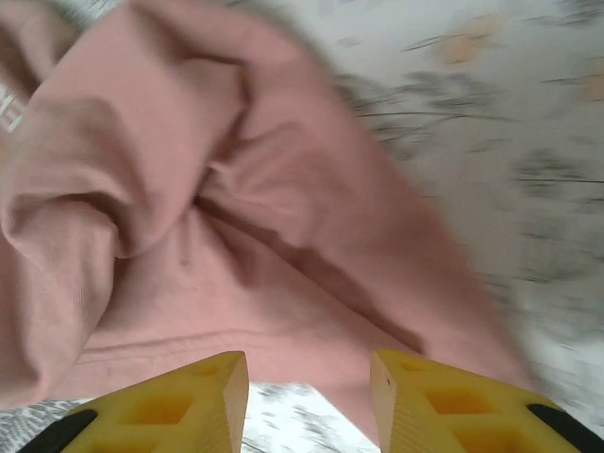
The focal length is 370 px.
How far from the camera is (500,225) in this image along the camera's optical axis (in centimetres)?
13.0

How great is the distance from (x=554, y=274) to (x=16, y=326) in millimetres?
209

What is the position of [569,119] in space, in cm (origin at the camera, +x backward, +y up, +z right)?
(-12.3, 3.6, 9.0)

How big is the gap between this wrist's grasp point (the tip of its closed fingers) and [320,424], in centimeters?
7.6

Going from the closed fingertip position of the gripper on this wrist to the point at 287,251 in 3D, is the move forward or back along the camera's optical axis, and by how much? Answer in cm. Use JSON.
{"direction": "forward", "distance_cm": 6.1}

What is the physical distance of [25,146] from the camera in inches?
5.71

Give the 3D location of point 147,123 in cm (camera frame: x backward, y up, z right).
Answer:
(-15.3, 4.3, -6.6)

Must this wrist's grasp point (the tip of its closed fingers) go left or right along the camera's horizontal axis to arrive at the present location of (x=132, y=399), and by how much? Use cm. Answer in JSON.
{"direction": "left", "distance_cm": 3.3}

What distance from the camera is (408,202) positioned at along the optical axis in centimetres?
14.1

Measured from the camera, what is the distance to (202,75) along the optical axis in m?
0.151

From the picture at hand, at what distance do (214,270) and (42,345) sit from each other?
79 millimetres

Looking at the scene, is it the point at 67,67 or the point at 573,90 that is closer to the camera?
the point at 573,90

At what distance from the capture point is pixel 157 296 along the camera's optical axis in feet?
0.550

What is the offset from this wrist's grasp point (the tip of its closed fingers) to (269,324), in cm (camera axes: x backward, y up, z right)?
(-5.4, -0.4, -1.5)

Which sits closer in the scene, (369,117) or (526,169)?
(526,169)

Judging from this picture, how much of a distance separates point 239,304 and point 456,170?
0.328ft

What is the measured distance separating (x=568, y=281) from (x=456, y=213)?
4.2cm

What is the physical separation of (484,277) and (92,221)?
0.494 feet

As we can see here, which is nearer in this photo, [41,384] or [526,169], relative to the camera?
[526,169]

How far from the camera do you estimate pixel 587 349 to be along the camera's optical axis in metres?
0.121

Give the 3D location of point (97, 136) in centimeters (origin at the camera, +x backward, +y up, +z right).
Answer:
(-15.0, 3.7, -8.5)

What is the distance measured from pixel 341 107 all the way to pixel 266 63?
0.039 metres

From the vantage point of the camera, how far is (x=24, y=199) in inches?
5.39

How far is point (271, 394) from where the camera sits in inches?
6.33

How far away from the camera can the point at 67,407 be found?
205 mm
